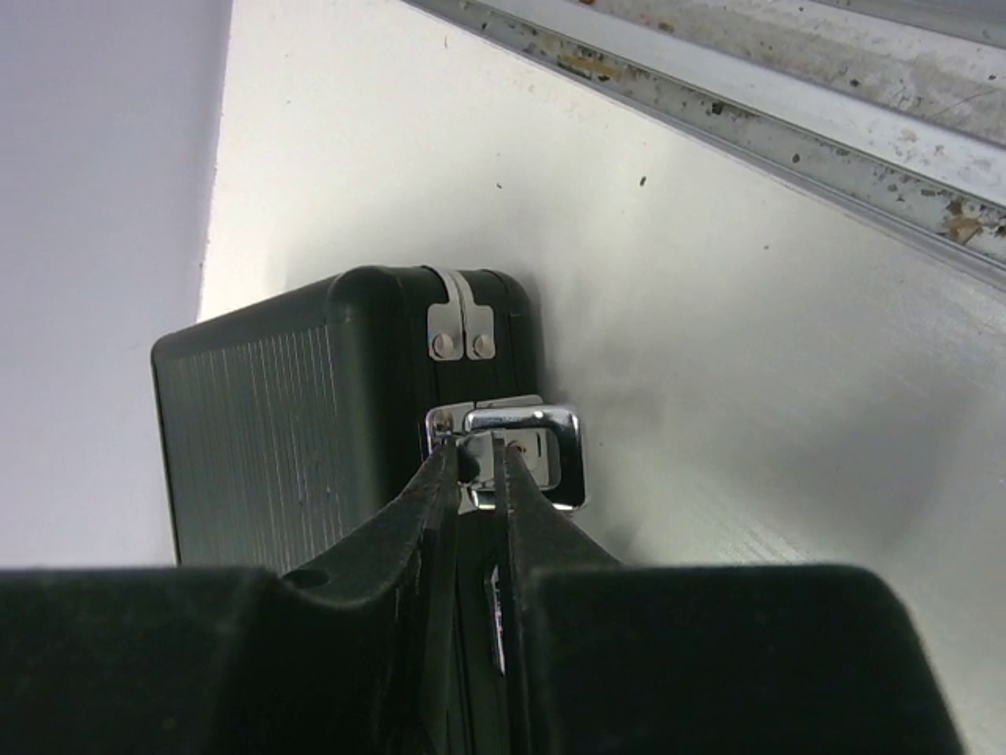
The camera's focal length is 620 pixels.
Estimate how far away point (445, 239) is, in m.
0.22
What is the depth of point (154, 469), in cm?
51.4
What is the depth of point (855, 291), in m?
0.12
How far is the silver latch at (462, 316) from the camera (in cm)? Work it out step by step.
True size ~ 2.2 cm
Edge pixels: (462, 276), (462, 357)
Size in pixels = 357 - 276 = 81 px
Distance = focal length * true size / size in pixels = 620 * 2.2 / 81 = 16.8 cm
